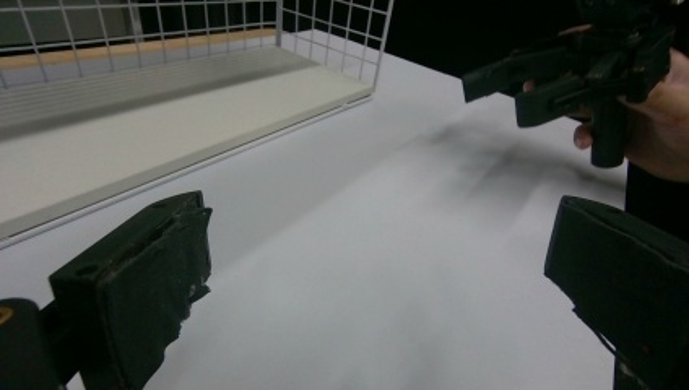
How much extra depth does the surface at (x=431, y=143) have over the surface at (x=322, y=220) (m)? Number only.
0.111
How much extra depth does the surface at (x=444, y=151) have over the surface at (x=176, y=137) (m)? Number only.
0.079
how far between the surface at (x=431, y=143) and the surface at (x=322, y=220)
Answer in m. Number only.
0.161
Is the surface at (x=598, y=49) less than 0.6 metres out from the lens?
Yes
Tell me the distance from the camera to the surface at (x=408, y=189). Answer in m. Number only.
0.268
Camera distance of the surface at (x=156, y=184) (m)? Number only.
0.222
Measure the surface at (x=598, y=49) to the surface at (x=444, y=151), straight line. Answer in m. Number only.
0.135
